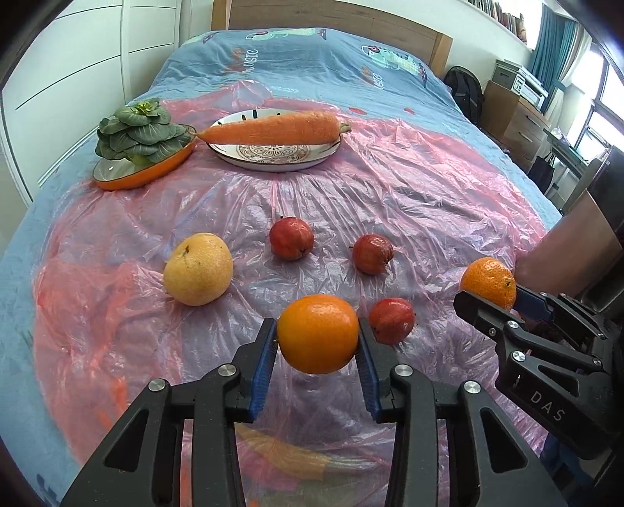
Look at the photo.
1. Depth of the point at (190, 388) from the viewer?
I'd say 6.8 cm.
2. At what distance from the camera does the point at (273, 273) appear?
Its depth is about 18.1 cm.
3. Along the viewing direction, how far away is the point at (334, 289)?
It's 17.8 cm away.
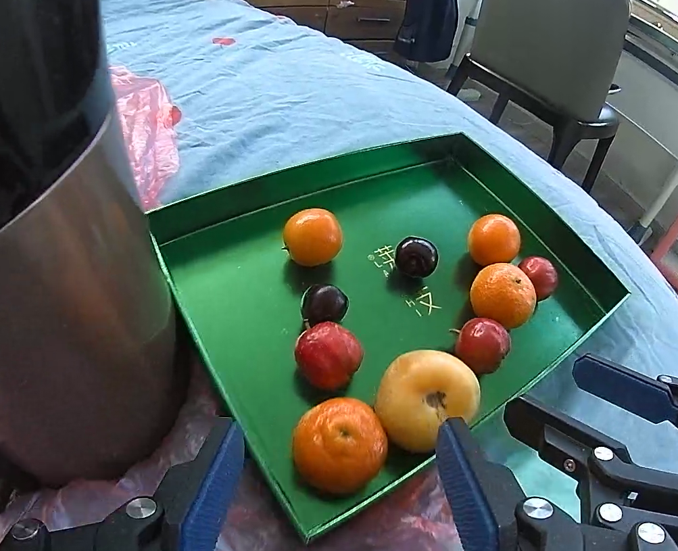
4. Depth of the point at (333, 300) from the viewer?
I'd say 23.5 cm.
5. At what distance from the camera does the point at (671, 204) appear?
Its depth is about 117.6 cm.
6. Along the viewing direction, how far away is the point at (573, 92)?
It's 84.9 cm away.
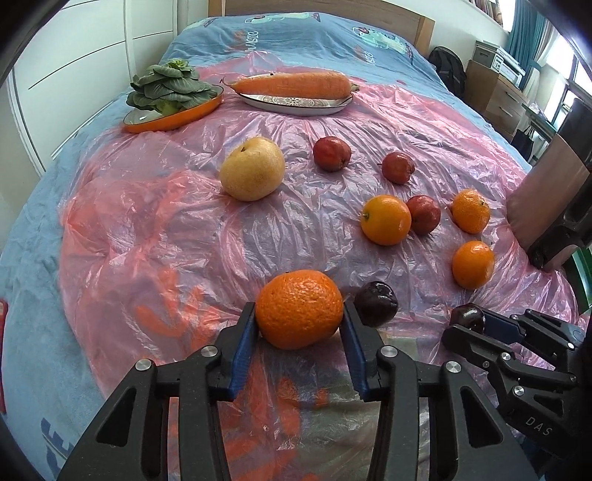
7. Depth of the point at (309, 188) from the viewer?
I'd say 18.3 cm.
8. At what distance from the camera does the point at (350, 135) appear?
Its depth is about 23.8 cm.
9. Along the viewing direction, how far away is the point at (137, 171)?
It's 16.6 cm away.
